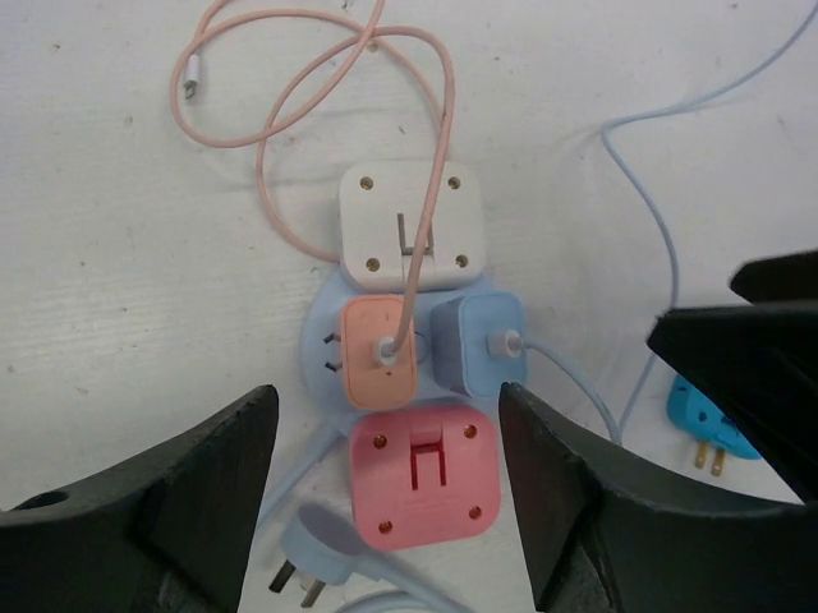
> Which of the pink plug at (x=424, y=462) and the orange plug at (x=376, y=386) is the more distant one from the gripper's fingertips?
the pink plug
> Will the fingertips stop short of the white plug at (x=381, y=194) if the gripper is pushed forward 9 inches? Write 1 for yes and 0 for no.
0
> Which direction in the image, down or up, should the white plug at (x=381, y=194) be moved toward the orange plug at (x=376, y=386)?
down
